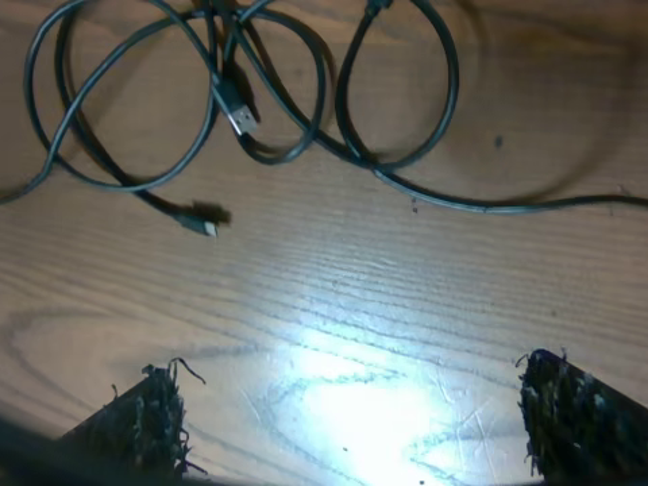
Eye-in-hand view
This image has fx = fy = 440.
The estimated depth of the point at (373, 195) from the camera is 240 millimetres.
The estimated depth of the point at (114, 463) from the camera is 70 millimetres.
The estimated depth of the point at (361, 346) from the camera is 252 millimetres.
